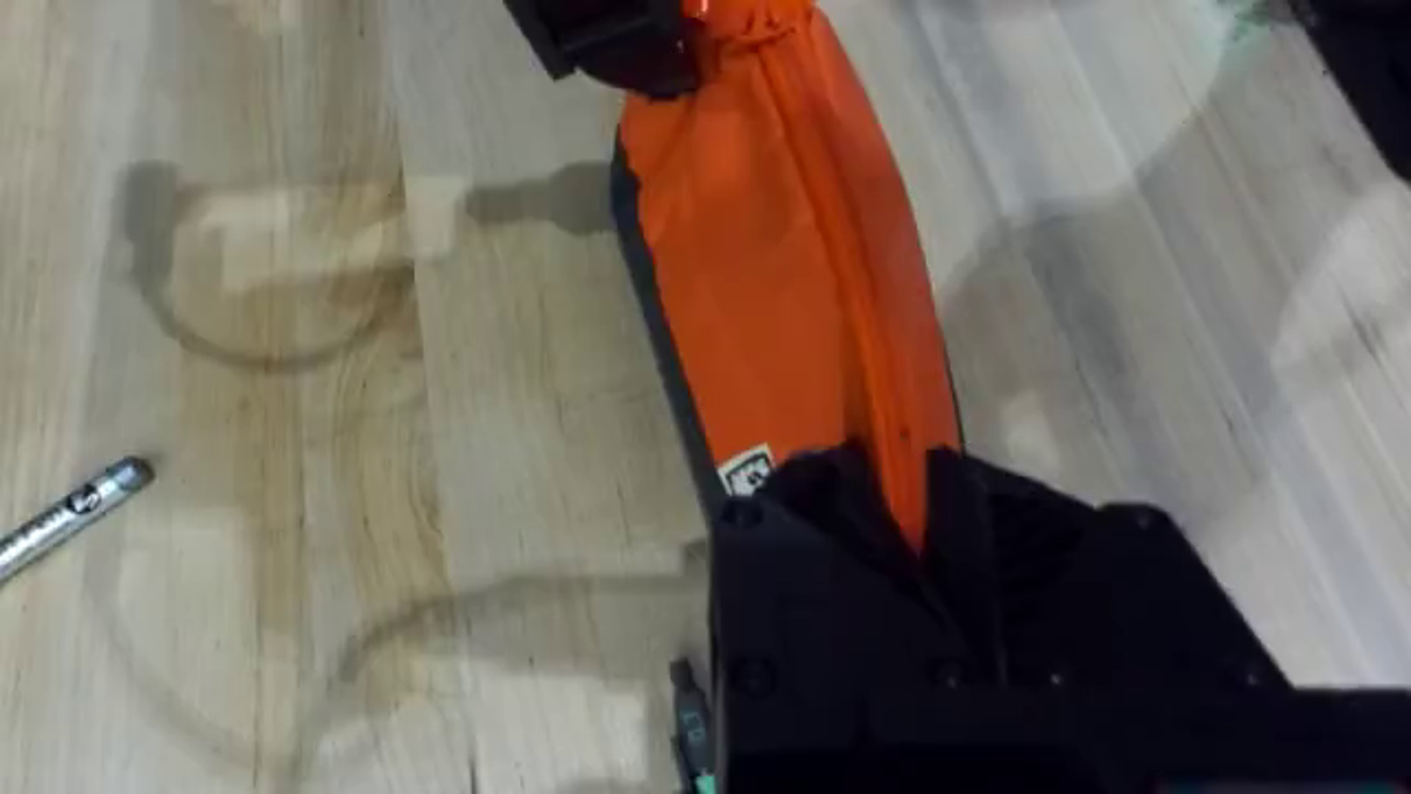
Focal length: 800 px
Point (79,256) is 0.0 centimetres above the work surface.
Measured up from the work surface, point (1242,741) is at 18.3 centimetres.
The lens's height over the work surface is 26.9 centimetres.
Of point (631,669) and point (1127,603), point (631,669) is lower.
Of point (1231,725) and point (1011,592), point (1011,592) is lower.
